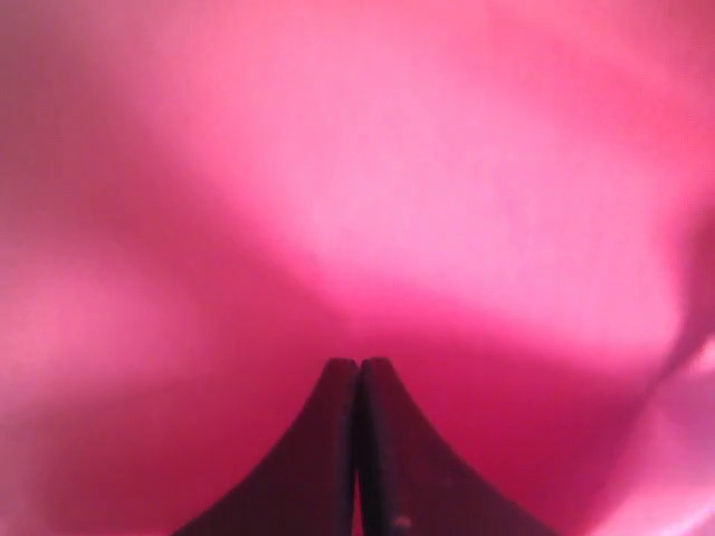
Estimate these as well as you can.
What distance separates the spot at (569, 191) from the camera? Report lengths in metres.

0.121 metres

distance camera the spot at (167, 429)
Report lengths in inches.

5.3 inches

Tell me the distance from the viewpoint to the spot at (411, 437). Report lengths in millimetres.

85 millimetres

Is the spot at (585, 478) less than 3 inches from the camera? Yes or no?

No

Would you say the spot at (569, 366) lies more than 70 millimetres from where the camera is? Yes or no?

Yes

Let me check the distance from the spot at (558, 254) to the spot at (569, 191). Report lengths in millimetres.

14 millimetres

